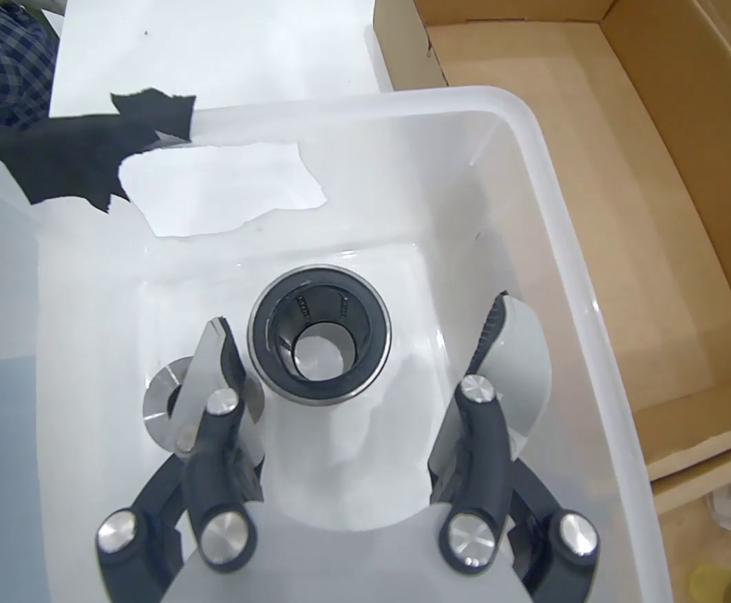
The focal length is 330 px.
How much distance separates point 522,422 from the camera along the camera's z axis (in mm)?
85

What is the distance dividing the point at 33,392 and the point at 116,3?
0.978 ft

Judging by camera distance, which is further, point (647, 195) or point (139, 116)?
point (647, 195)

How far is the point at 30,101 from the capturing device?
15.58 inches

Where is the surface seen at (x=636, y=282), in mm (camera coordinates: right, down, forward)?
(176, -13, 210)

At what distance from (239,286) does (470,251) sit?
13.0cm

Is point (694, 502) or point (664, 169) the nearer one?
point (694, 502)

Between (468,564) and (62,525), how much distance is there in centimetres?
21.1

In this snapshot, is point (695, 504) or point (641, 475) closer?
point (641, 475)

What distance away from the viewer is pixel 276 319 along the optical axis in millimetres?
123

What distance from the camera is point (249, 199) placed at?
0.469 feet

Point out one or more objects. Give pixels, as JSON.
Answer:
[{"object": "black metal ring", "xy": [318, 349]}]

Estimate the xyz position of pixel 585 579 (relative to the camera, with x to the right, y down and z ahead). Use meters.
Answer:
(0.045, 0.057, 0.062)

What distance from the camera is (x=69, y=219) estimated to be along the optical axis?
5.07 inches

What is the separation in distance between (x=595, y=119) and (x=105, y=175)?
0.309m

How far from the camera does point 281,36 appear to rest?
0.244 metres

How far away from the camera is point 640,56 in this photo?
0.246m

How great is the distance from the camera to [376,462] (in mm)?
174
